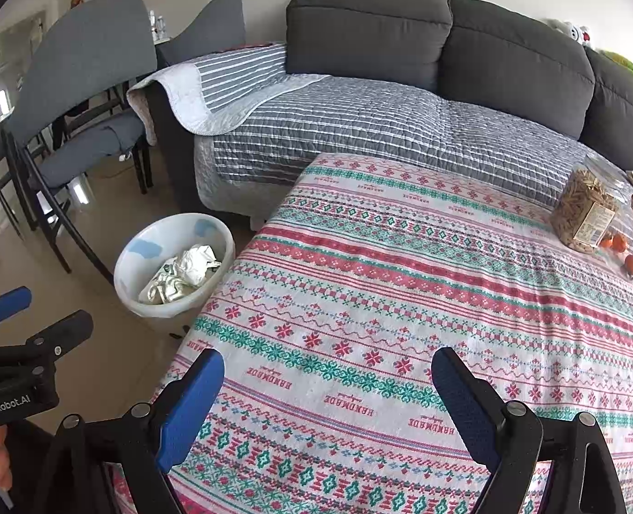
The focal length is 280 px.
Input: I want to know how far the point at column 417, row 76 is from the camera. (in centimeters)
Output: 75.1 cm
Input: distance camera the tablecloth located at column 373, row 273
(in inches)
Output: 12.0 in
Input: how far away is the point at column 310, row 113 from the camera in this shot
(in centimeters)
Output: 53.6 cm
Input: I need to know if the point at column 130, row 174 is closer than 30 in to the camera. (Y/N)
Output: N
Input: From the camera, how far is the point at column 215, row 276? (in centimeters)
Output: 33.5 cm
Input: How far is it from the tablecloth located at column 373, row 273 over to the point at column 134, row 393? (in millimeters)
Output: 599 mm
